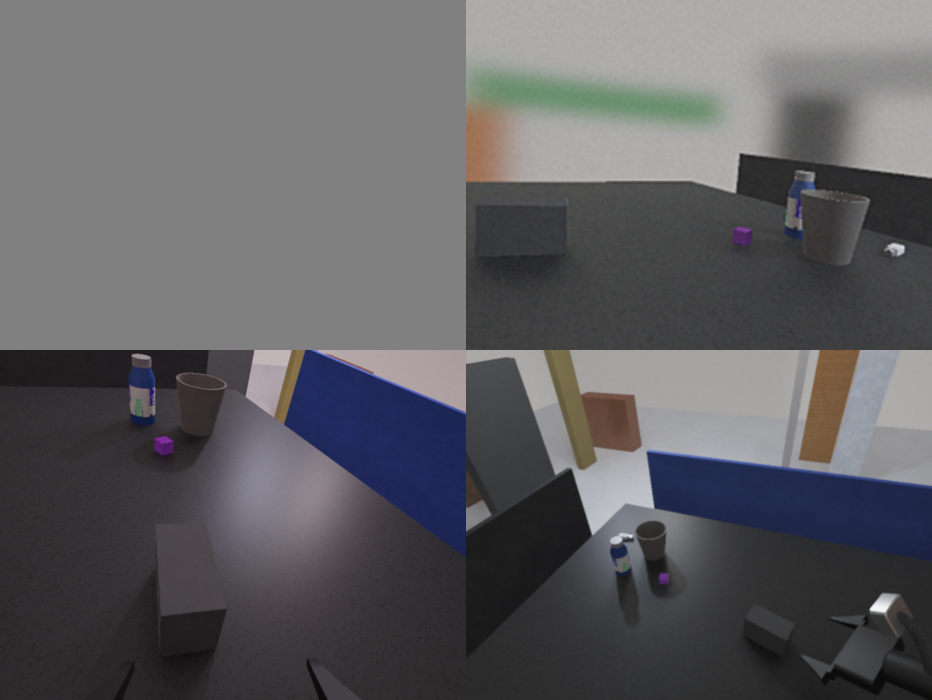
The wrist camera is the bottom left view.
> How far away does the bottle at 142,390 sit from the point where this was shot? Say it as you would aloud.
Four hundred ninety-two millimetres
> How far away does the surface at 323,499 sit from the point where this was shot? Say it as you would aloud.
Four hundred forty-one millimetres
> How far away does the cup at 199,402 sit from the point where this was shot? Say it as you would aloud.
Four hundred eighty-five millimetres
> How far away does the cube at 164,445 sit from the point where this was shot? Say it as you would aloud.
Four hundred forty-nine millimetres
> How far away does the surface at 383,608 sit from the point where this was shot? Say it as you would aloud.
Three hundred one millimetres
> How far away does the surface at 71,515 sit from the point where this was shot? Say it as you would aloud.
Three hundred twenty-six millimetres
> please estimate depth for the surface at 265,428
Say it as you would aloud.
Six hundred seventeen millimetres
